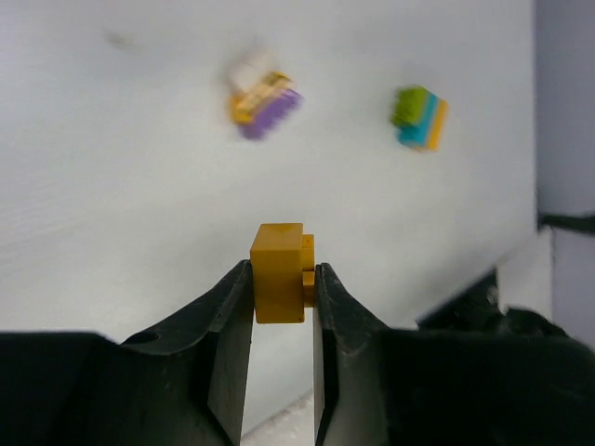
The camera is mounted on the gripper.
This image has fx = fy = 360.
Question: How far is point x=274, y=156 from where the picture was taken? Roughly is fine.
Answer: 0.39 metres from the camera.

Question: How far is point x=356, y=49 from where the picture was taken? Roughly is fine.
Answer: 0.41 metres from the camera.

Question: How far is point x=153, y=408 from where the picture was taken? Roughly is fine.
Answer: 0.05 metres from the camera.

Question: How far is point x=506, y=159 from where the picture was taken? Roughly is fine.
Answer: 0.60 metres from the camera.

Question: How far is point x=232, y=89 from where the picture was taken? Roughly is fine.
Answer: 0.35 metres from the camera.

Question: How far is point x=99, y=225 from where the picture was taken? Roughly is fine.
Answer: 0.31 metres from the camera.

